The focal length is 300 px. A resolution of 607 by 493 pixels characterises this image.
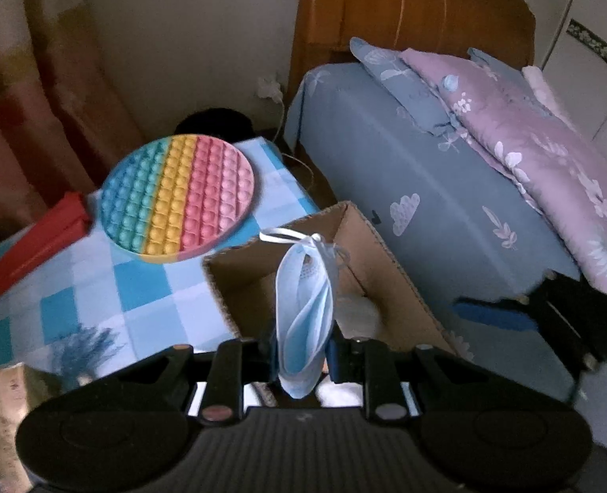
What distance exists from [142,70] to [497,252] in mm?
1073

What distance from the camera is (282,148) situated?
1050mm

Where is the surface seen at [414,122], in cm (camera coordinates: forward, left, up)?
(68.5, -28.7, 32.4)

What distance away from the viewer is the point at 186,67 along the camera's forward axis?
782mm

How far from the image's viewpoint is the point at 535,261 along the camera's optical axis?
48.4 centimetres

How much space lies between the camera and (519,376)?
17.45 inches

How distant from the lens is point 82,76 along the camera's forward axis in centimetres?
46.2

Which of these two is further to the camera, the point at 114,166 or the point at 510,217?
the point at 114,166

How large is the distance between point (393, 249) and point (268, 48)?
0.785 metres

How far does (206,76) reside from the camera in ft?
2.784

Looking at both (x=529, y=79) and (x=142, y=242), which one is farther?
(x=529, y=79)

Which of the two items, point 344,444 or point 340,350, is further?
point 340,350

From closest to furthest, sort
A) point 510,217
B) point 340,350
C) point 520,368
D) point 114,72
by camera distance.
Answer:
1. point 340,350
2. point 520,368
3. point 510,217
4. point 114,72

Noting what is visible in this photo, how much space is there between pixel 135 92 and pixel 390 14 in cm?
89.2

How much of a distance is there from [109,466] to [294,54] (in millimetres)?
1053

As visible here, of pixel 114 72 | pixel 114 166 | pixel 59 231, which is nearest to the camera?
pixel 59 231

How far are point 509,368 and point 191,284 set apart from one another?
612 mm

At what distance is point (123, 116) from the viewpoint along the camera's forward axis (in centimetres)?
74.5

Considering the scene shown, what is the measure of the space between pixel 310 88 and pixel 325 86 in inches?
3.07

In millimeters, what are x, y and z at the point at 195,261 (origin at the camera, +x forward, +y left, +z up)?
(279, 107, -14)

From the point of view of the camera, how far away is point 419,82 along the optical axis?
0.691 meters

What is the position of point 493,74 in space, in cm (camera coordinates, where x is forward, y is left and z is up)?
(70.4, -62.5, 57.7)

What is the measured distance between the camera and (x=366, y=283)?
263mm
